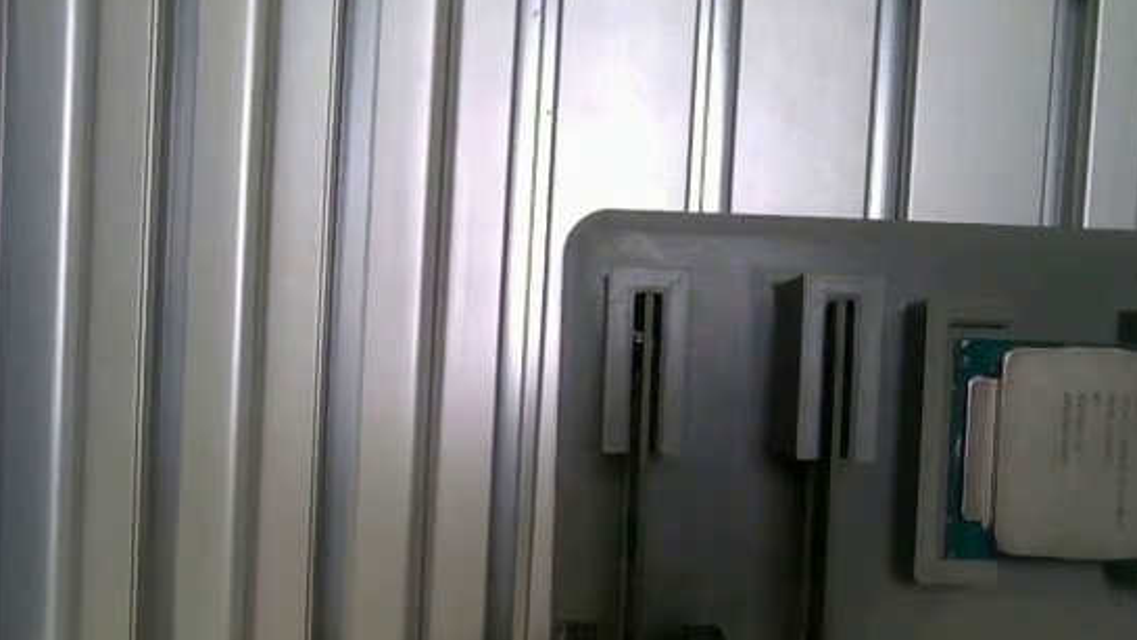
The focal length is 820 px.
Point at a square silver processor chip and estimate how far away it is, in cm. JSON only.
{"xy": [1092, 420], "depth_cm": 16.2}
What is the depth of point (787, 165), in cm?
18.3
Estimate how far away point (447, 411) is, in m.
0.186
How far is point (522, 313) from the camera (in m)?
0.186
